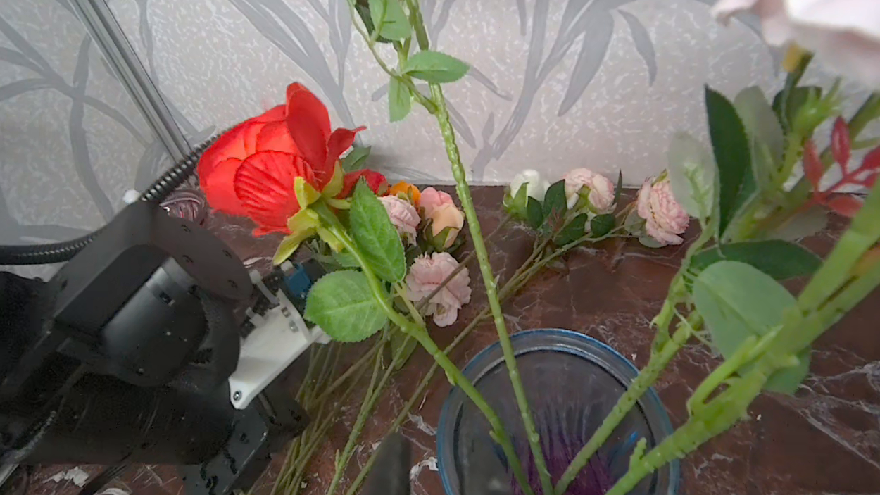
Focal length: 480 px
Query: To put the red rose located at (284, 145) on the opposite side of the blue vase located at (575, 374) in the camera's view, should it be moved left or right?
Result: right
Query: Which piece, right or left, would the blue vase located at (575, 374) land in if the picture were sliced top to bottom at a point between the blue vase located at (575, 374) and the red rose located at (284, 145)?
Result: right
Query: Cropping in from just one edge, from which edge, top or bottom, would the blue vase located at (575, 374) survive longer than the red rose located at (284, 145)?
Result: top
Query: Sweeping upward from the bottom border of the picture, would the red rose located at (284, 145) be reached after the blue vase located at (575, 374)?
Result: yes
